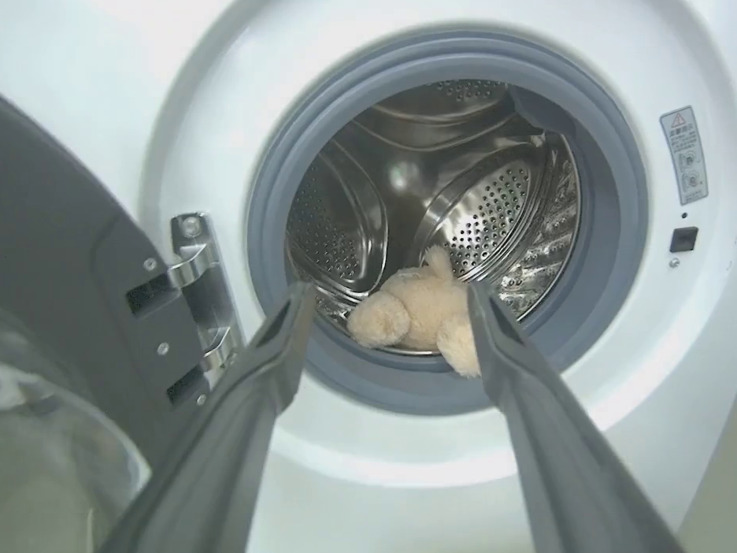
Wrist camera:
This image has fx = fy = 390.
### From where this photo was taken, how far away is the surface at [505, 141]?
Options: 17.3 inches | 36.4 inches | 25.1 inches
25.1 inches

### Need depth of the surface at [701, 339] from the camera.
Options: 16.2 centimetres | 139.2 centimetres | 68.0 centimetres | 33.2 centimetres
33.2 centimetres

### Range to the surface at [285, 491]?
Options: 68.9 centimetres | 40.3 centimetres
40.3 centimetres

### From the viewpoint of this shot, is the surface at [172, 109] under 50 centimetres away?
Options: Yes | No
Yes

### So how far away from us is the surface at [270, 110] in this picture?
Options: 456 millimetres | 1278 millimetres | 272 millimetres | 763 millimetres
272 millimetres

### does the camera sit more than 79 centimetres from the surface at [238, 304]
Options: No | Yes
No

